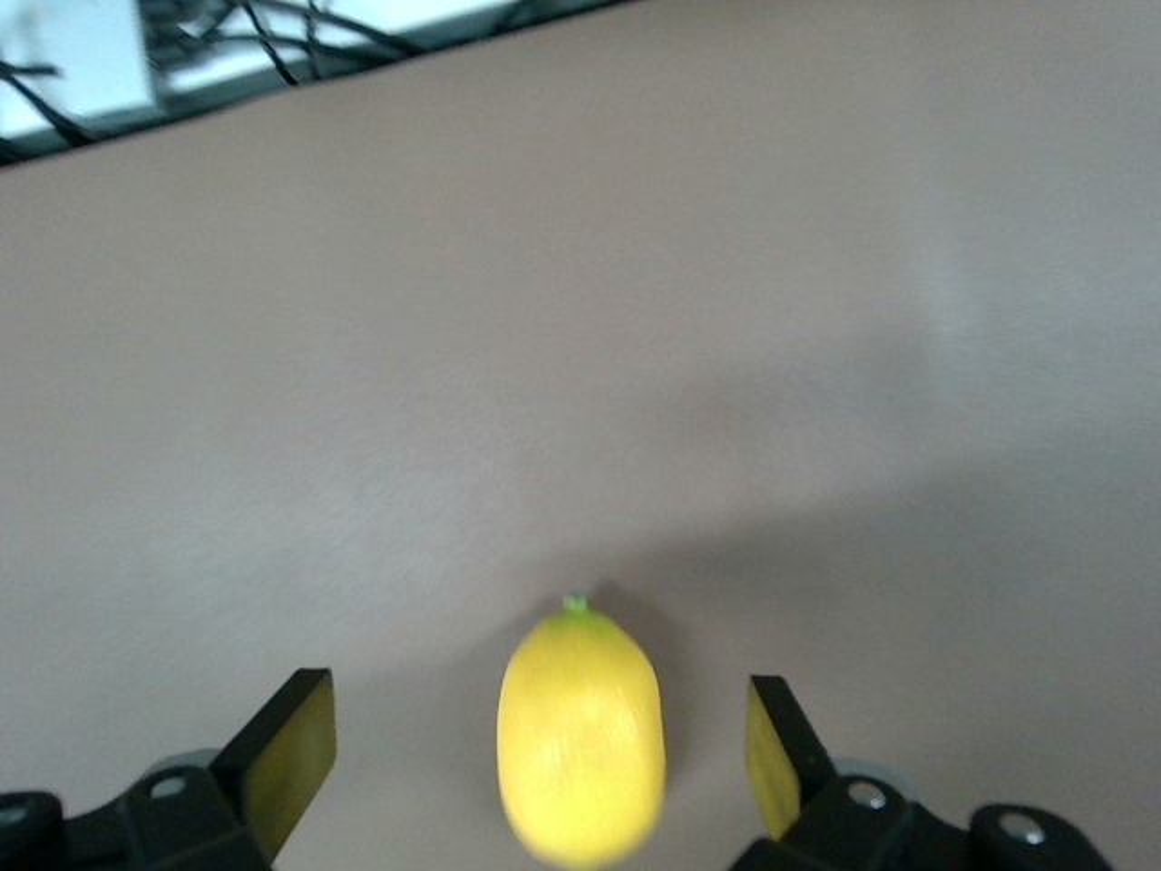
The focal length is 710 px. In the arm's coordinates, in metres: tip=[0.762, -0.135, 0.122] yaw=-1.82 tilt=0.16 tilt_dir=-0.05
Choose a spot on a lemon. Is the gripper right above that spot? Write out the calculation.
Lemon: at (577, 721)
Spot straight below the gripper: (566, 633)
Offset right in the picture ≈ 0.004 m
Offset up in the picture ≈ -0.026 m
Picture right, in the arm's axes = (cos(yaw), sin(yaw)) = (cos(-1.82), sin(-1.82)) = (-0.247, -0.969)
Picture up, in the arm's axes = (-sin(yaw), cos(yaw)) = (0.969, -0.247)
Move = offset right × picture right + offset up × picture up = 0.004 × (-0.247, -0.969) + (-0.026) × (0.969, -0.247) = (-0.026, 0.003) m
Target = tip + move = (0.762, -0.135) + (-0.026, 0.003) = (0.736, -0.132) m
Distance to move = √((-0.026)² + 0.003²) = 0.026 m
Lined up (within 0.02 m)? 0.026 ≥ 0.02, so no
